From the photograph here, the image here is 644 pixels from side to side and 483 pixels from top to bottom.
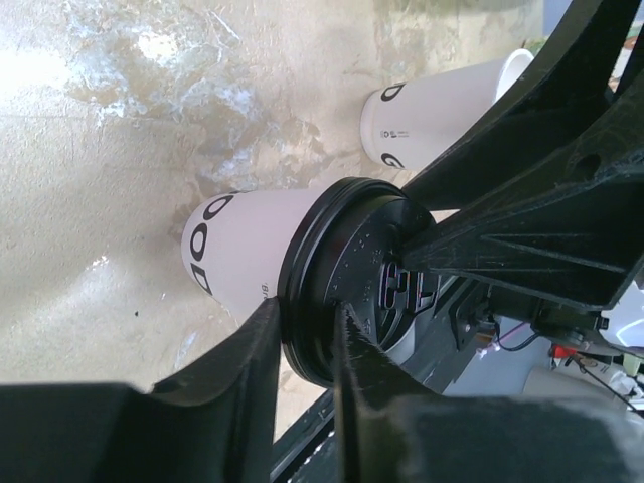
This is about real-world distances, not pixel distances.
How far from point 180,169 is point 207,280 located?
64mm

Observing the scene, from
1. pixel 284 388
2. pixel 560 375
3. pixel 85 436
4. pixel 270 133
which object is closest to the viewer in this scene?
pixel 85 436

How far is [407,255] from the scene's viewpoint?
0.163 m

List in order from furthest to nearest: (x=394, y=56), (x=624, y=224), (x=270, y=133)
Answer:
(x=394, y=56) → (x=270, y=133) → (x=624, y=224)

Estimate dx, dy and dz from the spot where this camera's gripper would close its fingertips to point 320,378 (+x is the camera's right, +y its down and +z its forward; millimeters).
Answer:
(5, 26, 0)

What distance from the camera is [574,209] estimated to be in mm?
130

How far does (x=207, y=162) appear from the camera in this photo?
0.222 metres

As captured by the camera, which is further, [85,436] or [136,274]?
[136,274]

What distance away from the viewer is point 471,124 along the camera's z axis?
0.235 m

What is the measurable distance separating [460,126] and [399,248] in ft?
0.392

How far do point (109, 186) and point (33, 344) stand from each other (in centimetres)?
7.9

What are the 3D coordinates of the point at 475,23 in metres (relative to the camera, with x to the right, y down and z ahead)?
(0.157, -0.236, 0.414)

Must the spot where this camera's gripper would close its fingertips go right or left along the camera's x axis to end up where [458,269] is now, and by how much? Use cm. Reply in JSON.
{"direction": "right", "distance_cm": 6.2}

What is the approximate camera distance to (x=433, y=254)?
0.517ft

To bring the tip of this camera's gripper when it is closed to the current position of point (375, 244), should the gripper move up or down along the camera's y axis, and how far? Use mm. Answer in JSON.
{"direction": "up", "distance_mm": 25}

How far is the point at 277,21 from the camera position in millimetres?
239

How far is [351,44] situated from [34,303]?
25.6cm

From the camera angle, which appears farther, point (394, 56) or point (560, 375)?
point (560, 375)

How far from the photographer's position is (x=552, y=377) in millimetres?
765

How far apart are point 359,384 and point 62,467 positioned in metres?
0.051

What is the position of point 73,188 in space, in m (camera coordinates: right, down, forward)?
(-0.116, -0.026, 0.177)

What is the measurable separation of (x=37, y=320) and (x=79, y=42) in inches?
4.91

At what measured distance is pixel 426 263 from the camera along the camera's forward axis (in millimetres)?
162

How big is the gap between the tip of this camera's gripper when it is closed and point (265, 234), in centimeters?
3.6

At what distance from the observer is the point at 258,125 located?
242 mm

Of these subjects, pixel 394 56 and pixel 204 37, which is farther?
pixel 394 56

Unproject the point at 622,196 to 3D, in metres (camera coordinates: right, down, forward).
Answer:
(0.093, -0.015, 0.123)
